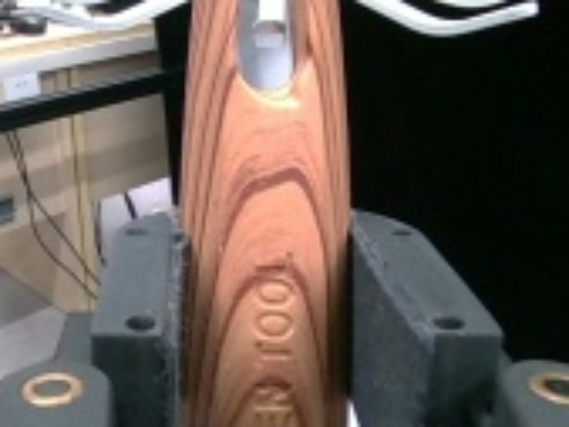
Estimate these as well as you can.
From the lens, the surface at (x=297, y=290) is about 10 cm away.
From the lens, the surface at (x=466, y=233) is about 136 cm away.
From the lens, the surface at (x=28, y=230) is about 188 cm away.
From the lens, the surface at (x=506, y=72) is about 122 cm away.
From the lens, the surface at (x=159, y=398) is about 8 cm away.
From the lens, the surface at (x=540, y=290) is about 129 cm away.
